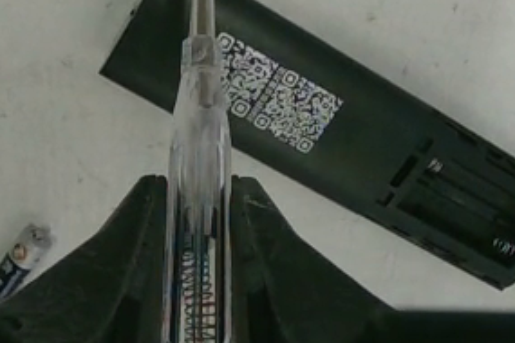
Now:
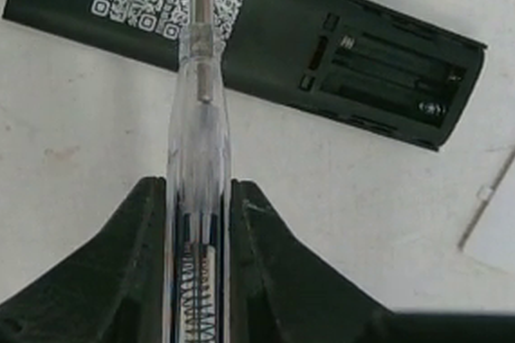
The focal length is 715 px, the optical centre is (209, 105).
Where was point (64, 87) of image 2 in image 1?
[143, 152]
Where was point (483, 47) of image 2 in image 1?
out of view
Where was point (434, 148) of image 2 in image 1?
[499, 288]
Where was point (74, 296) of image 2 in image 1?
on the gripper
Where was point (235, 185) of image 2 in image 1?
on the gripper
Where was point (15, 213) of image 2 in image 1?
hidden
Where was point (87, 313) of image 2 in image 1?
on the gripper
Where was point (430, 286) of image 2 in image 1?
out of view
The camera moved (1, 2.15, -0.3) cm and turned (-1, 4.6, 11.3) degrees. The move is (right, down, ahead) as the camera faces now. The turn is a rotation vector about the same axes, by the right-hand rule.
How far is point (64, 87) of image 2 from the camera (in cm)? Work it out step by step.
Same point in image 1: (143, 152)
Lens distortion: small
Without the rotation = (143, 152) rotated by (1, -4.6, -11.3) degrees = (94, 158)
Parallax in y = 158 - 87 = 71 px
Pixels from centre = 158 - 105 = 53 px
Depth = (focal length * move down - pixels from centre * move ahead) / parallax = (715 * 2.15 - 53 * (-0.3)) / 71 = (1537.25 - (-15.9)) / 71 = 1553.15 / 71 = 21.9 cm
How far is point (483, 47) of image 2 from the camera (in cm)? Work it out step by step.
Same point in image 1: out of view, so can't triangulate
Estimated depth ~ 23.4 cm
